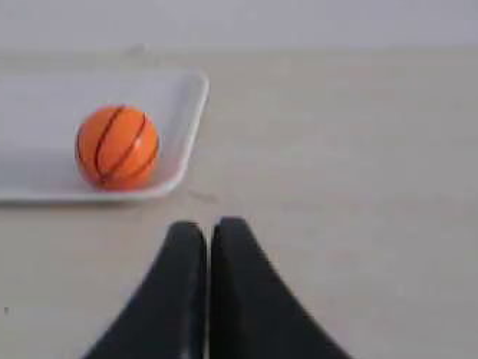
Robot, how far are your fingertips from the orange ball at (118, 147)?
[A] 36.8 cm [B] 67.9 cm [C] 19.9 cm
A
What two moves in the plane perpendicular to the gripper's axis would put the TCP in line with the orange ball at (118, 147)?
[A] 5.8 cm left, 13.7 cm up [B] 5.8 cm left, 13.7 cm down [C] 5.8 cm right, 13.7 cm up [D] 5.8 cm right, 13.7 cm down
B
